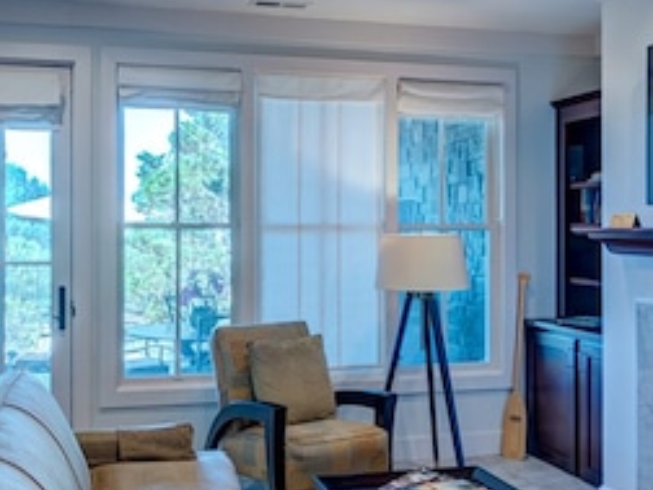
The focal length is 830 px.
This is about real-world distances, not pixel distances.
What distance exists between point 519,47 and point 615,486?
2.58m

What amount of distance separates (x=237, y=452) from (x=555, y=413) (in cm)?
193

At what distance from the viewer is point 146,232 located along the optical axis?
4.48 m

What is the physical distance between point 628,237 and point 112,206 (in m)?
2.55

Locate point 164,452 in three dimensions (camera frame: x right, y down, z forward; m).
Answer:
(-0.65, 0.82, 3.28)

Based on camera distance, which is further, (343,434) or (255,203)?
(255,203)

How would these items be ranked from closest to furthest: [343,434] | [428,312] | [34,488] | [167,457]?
[34,488] → [167,457] → [343,434] → [428,312]

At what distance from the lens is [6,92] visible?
4.22 m

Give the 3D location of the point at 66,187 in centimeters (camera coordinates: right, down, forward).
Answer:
(-139, -30, 434)

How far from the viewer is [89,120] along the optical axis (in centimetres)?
434

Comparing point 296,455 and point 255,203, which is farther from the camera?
point 255,203

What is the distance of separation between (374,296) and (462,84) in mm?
1384

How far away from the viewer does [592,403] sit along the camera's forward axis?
448 cm

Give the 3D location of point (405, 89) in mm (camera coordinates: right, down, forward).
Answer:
(457, -919, 4913)

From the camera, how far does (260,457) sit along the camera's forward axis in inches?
151

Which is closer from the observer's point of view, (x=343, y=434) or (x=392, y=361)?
(x=343, y=434)

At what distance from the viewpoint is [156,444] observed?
328cm

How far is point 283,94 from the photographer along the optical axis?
15.4 feet

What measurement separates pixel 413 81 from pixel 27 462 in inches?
138

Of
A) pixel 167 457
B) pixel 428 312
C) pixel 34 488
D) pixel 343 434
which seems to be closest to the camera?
pixel 34 488

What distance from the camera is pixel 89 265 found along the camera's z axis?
14.2 feet

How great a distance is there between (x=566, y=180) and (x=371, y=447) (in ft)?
7.28

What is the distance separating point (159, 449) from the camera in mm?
3278
